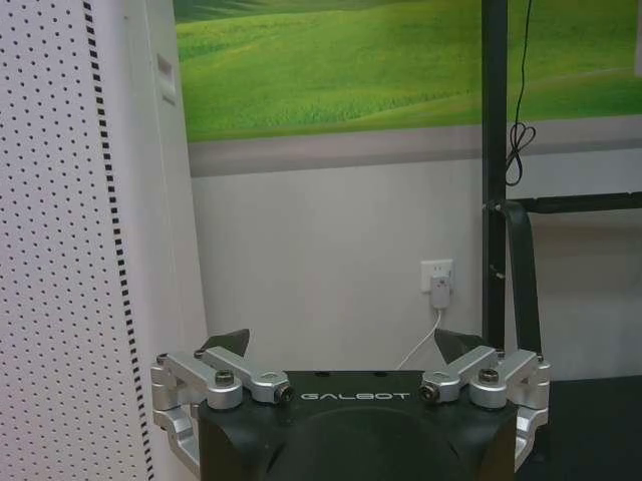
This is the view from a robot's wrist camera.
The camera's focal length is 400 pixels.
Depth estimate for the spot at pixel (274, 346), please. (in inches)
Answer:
Around 41.7 in
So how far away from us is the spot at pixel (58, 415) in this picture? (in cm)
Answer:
Around 54.6 cm
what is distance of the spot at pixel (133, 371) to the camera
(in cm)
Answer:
Around 54.8 cm
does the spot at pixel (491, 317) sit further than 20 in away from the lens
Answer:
Yes
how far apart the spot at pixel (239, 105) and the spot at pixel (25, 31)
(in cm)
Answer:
Around 51.7 cm
